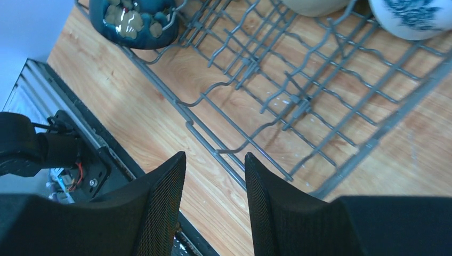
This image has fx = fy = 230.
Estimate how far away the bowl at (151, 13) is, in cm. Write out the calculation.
True span ≈ 10.9 cm
Opposite edges: (91, 24), (178, 24)
Apparent span = 178 − 91 = 87 px
Depth = focal length × true span / apparent span = 230 × 10.9 / 87 = 28.8 cm
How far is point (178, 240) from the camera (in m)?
0.33
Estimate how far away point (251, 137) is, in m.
0.30
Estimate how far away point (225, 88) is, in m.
0.32
